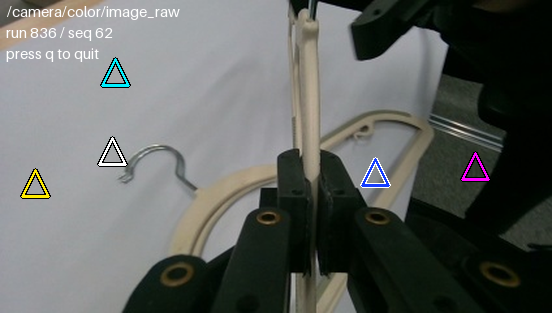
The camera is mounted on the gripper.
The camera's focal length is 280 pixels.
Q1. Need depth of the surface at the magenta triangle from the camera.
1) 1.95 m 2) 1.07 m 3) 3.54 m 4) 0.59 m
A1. 2) 1.07 m

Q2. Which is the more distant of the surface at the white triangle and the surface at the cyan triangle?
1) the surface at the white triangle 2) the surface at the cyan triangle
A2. 2) the surface at the cyan triangle

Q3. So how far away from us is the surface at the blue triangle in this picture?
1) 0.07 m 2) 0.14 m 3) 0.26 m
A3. 3) 0.26 m

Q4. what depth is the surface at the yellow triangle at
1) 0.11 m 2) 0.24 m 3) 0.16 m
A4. 2) 0.24 m

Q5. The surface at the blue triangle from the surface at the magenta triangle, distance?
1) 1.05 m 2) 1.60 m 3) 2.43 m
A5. 1) 1.05 m

